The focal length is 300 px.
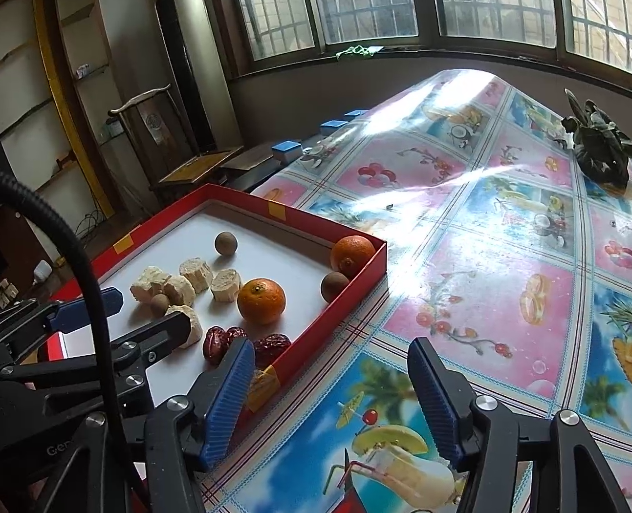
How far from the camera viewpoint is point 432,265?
233mm

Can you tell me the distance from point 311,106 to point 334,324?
1.636m

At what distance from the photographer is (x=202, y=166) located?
146.6 centimetres

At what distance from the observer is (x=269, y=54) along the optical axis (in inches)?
69.13

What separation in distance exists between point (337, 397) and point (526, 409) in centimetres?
11.5

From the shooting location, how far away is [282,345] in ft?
0.584

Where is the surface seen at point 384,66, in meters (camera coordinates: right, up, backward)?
(0.312, 0.900, -1.188)

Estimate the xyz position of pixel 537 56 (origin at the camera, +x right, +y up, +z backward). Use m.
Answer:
(0.923, 0.864, -0.798)

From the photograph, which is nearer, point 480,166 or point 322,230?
point 322,230

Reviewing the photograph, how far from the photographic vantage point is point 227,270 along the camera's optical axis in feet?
0.781

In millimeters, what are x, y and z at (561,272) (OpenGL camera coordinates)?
(205, -12, -191)

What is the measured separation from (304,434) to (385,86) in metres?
1.472

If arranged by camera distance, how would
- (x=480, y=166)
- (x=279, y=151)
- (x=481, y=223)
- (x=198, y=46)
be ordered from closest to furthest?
1. (x=481, y=223)
2. (x=480, y=166)
3. (x=279, y=151)
4. (x=198, y=46)

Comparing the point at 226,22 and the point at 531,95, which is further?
the point at 226,22

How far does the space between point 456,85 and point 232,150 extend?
1342 mm

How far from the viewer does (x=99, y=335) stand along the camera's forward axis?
0.170 feet

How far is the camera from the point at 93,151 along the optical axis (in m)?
1.406

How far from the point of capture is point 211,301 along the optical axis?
9.20 inches

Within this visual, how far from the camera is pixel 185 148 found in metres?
1.658

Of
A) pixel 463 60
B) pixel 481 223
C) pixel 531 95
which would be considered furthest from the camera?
pixel 463 60

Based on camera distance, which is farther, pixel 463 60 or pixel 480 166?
pixel 463 60

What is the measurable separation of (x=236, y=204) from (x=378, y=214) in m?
0.163
